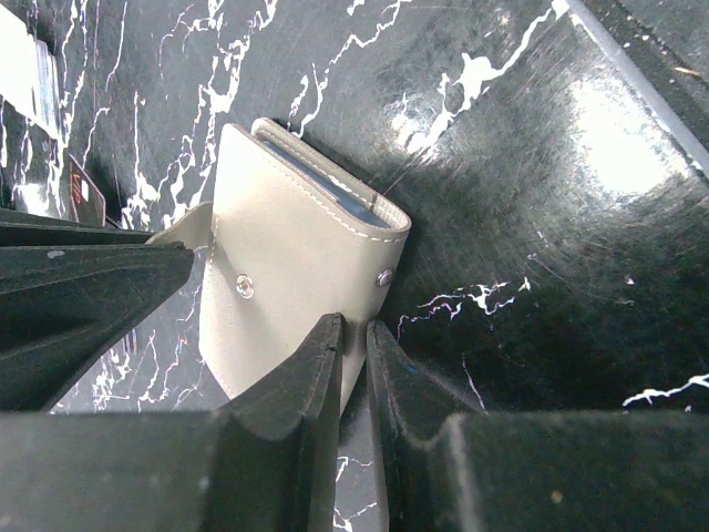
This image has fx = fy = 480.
Checking: how far is the spot at (702, 366) from my camera right now? (Unit: m) Format: JSON Answer: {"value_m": 0.092}
Checking: how far is the spot at (199, 256) from the spot at (702, 366)? (Unit: m) Format: JSON Answer: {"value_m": 0.192}
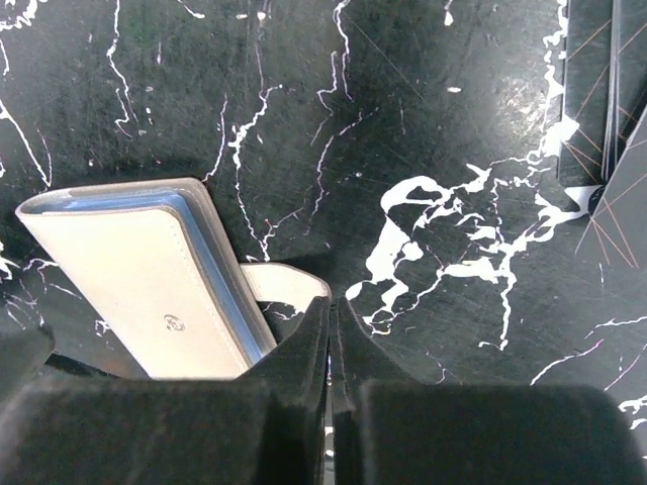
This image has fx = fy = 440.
Checking: how far is the spot at (66, 222) from my camera right now? (Unit: m) Format: JSON Answer: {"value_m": 0.153}
Checking: how far is the spot at (119, 156) from the spot at (217, 68)? (Unit: m) Format: JSON Answer: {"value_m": 0.055}
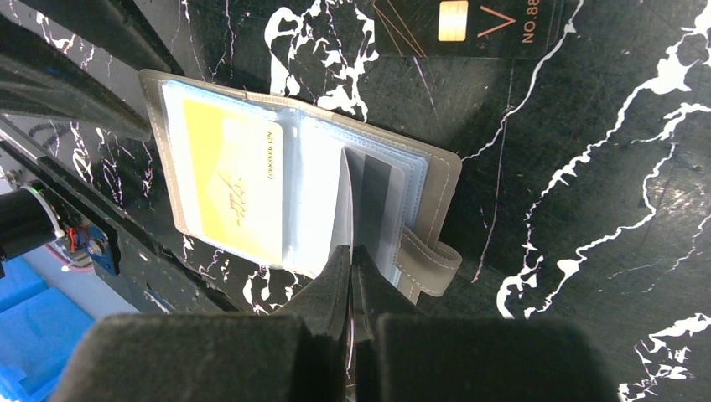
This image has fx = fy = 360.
Checking: how far is the spot at (54, 268) from my camera right now? (Unit: m) Format: JSON Answer: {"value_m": 0.528}
Checking: how far is the spot at (54, 268) from the spot at (556, 188)? (Unit: m) Format: JSON Answer: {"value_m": 0.659}
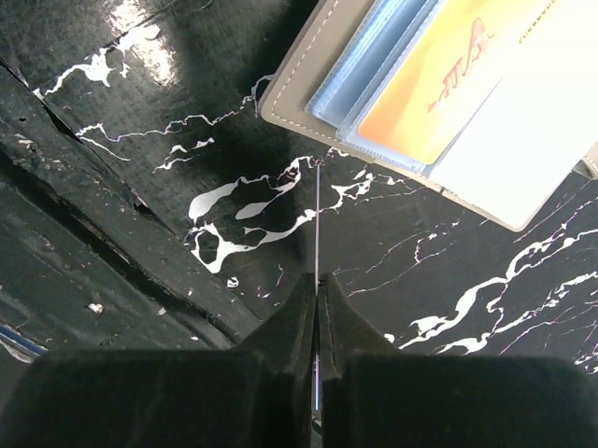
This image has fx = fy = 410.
Checking: how far is the spot at (537, 38) from my camera right now? (Unit: m) Format: JSON Answer: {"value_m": 0.148}
Checking: how far is the spot at (537, 38) from the spot at (94, 378)? (Unit: m) Format: JSON Answer: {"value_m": 0.177}
